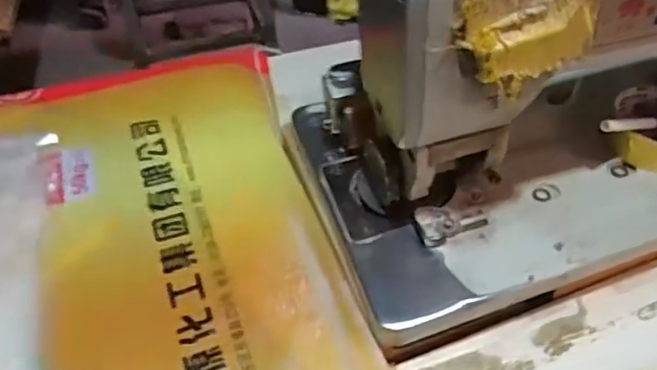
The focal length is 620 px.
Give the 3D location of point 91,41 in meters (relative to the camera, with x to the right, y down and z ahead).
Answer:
(-0.732, -0.459, 2.129)

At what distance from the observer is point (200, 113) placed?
58.3 centimetres

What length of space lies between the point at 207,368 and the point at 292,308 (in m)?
0.06

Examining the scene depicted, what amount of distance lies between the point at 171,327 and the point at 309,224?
0.379ft

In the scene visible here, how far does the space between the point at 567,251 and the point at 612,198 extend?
0.07m

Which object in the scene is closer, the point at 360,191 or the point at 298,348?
the point at 298,348

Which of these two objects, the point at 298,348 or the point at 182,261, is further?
the point at 182,261

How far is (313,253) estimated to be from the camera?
0.46m

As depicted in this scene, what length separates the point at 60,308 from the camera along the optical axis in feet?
1.45

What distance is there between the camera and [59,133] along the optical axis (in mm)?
566

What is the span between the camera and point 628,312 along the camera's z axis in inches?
17.22

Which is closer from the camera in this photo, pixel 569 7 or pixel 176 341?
pixel 569 7

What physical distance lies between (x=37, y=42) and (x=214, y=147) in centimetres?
179.9

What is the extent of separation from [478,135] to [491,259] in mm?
91

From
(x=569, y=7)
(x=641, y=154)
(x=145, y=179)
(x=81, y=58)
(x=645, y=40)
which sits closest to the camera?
(x=569, y=7)

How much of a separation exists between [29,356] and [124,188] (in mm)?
144

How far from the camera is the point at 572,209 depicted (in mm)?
449

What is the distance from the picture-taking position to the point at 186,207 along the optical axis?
502 mm

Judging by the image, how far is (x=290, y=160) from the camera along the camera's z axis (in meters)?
0.54

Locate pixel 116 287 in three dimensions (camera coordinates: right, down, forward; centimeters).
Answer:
(-13.8, 6.8, 45.2)

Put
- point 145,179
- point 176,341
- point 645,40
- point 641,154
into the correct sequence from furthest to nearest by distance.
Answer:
1. point 145,179
2. point 641,154
3. point 176,341
4. point 645,40

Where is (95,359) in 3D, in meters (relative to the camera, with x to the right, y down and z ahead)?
(-0.138, 0.106, 0.418)

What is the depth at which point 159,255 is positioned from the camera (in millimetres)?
470
